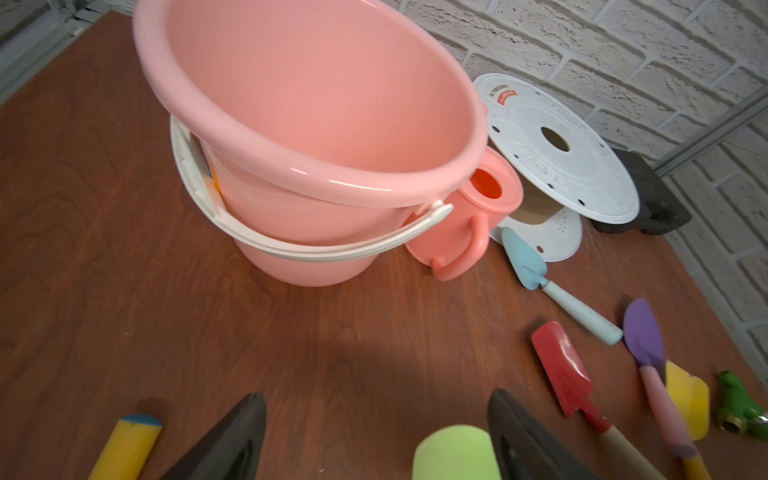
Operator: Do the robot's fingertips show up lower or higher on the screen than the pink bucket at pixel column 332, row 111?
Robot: The robot's fingertips are lower in the photo.
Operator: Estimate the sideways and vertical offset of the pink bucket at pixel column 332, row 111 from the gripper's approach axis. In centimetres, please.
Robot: Move the gripper 5 centimetres left and 8 centimetres up.
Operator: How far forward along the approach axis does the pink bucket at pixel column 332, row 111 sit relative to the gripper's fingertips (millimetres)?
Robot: 256 millimetres.
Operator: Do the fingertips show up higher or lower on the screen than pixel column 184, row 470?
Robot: In the image, the fingertips appear higher than pixel column 184, row 470.
